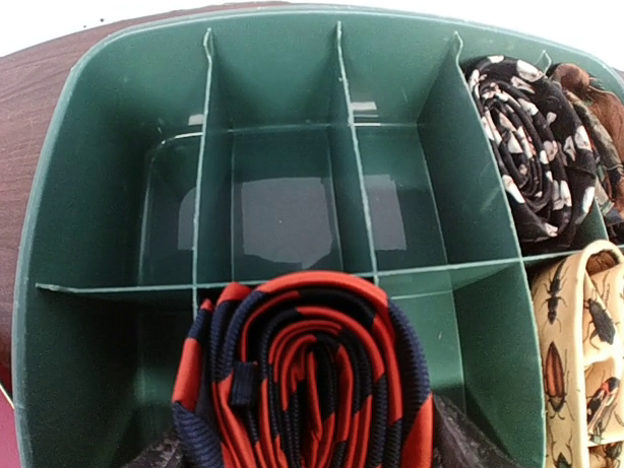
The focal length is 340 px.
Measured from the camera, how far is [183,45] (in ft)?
0.46

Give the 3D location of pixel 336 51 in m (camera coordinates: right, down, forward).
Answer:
(0.012, -0.088, 0.148)

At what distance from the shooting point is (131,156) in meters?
0.18

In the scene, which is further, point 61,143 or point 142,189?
point 142,189

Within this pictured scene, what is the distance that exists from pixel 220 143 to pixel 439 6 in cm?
27.8

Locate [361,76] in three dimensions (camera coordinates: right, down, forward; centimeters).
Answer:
(2.6, -8.5, 17.0)

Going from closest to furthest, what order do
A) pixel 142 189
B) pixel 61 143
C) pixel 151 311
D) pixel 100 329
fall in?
pixel 61 143, pixel 100 329, pixel 151 311, pixel 142 189

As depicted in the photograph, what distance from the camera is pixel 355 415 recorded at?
0.08 meters

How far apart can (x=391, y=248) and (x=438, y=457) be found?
0.402ft

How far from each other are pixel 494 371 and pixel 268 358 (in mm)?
106

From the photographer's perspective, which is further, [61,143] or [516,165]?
[516,165]

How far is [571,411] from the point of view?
3.34 inches

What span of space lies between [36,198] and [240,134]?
128 millimetres

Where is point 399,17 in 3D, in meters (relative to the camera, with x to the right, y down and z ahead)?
(0.040, -0.101, 0.134)

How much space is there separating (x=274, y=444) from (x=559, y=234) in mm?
136

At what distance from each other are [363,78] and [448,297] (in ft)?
0.42

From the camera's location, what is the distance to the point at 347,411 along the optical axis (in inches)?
3.35

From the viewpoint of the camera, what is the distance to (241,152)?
0.20 metres

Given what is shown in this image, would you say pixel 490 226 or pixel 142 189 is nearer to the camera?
pixel 490 226

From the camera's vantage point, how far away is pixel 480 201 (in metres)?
0.14

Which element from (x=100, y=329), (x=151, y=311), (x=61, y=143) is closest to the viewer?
(x=61, y=143)

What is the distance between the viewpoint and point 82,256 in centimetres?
12.7

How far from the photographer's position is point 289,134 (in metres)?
0.20
